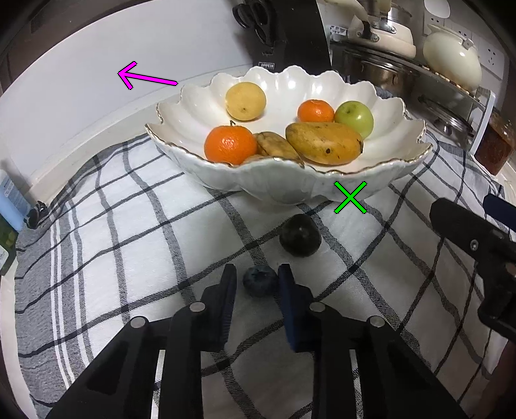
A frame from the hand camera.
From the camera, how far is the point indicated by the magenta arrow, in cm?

21.9 centimetres

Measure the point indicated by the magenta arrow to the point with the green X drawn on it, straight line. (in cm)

38.0 centimetres

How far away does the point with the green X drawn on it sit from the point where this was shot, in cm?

12.1 centimetres

